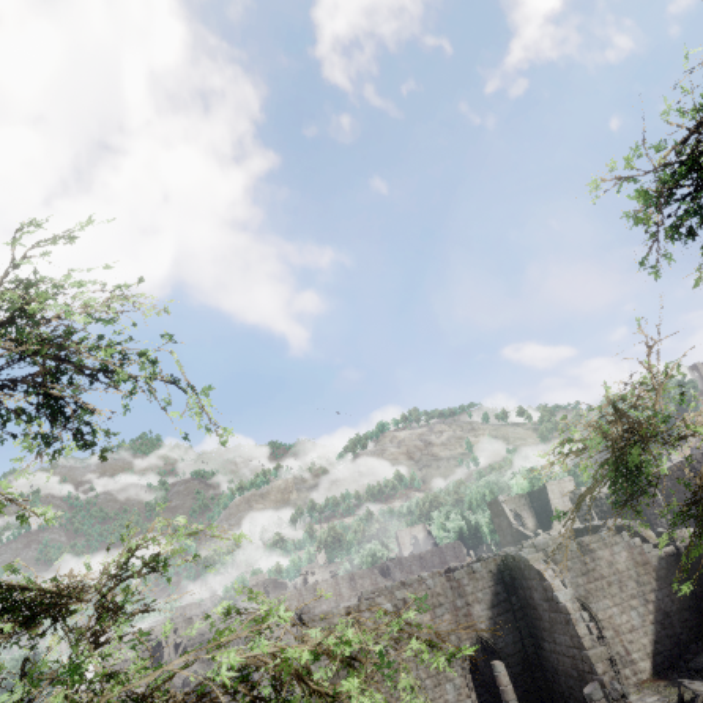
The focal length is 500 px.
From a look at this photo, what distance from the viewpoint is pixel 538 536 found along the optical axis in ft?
140

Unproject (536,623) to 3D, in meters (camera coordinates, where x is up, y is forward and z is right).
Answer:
(-12.16, 22.08, 8.32)

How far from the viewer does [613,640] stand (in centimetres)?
2357

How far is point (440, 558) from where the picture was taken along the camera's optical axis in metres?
69.4

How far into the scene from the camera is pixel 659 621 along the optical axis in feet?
79.1

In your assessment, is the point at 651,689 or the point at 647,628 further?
the point at 647,628

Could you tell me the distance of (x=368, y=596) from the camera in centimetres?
3143

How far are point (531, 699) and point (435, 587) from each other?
242 inches

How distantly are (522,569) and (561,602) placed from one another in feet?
9.95

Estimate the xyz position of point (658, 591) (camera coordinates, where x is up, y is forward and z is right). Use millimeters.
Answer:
(-12157, 24712, 15529)

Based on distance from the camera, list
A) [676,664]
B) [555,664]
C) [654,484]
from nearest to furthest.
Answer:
[654,484] < [555,664] < [676,664]

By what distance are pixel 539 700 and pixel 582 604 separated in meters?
4.75

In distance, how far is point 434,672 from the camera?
22.2 metres

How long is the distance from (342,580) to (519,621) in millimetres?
49508

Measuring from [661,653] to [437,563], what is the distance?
158ft

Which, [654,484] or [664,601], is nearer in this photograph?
[654,484]

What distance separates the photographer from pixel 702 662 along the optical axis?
21.8 metres

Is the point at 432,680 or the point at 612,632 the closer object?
the point at 432,680

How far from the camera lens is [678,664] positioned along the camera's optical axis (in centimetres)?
2264

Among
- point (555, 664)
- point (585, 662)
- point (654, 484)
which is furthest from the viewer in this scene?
point (555, 664)

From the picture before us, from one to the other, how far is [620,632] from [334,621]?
1387 cm

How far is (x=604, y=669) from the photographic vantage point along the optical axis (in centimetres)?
1818

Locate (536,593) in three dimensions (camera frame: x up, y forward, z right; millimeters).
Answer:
(-10607, 21650, 8156)
